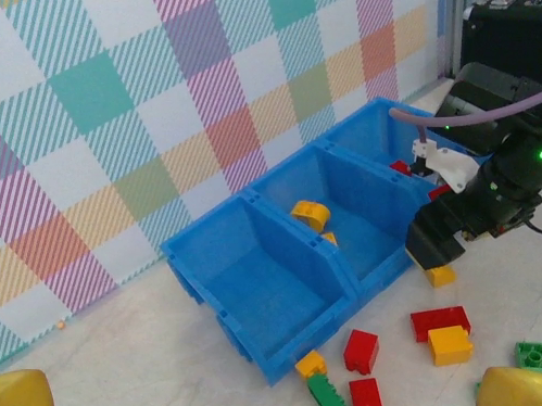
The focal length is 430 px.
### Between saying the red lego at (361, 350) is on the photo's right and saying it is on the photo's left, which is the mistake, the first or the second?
the second

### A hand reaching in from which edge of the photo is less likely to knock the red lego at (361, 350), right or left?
left

